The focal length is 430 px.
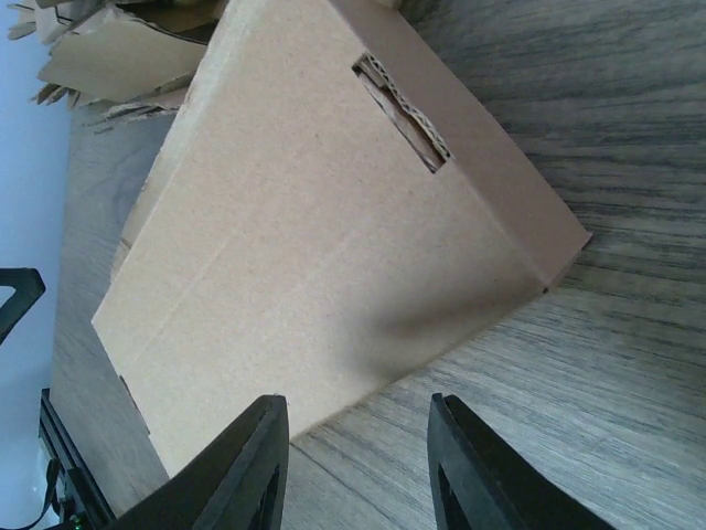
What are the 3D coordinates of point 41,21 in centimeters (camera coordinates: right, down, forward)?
(-21.1, -16.6, 29.1)

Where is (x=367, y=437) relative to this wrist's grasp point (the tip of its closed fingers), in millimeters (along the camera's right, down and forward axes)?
(5, 36, 79)

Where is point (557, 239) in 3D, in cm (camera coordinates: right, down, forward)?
(4.7, -0.6, 9.8)

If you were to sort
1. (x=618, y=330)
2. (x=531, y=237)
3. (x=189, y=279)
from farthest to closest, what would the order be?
(x=189, y=279)
(x=618, y=330)
(x=531, y=237)

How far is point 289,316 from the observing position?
0.395 feet

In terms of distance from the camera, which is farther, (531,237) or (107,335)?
(107,335)

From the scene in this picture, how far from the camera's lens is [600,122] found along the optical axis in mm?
118

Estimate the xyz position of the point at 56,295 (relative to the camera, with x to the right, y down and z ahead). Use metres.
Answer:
(-0.399, 0.041, 0.578)

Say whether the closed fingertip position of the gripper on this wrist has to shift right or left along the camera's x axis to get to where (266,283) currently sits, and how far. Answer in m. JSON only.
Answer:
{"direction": "left", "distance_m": 0.026}

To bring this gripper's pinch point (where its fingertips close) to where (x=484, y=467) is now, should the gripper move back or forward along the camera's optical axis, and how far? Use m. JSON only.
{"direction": "back", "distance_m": 0.032}

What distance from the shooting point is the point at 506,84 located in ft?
0.451

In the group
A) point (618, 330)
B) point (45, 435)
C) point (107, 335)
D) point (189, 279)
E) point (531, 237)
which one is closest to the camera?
point (531, 237)

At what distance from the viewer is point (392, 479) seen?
165mm

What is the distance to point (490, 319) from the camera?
8.7 centimetres

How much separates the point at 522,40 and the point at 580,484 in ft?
0.436

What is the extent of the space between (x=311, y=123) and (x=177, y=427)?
0.135 meters

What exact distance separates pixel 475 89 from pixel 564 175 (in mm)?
44

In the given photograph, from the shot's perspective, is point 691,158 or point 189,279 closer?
point 691,158

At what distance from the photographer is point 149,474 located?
1.095 feet

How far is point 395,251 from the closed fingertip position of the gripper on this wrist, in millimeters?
38

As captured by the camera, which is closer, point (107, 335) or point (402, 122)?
point (402, 122)

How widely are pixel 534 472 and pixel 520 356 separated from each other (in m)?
0.074

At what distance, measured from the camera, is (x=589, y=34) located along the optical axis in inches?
4.74

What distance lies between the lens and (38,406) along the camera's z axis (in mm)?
631

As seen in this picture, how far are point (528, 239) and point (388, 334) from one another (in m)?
0.038

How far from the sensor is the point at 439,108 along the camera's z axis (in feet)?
0.315

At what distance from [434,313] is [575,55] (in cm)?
8.9
